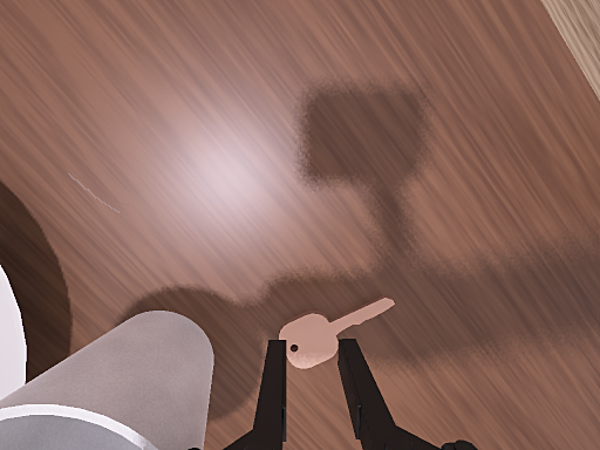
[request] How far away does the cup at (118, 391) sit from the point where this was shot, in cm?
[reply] 9.4 centimetres
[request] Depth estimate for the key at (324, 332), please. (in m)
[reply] 0.160 metres
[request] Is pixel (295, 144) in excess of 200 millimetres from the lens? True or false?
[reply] false
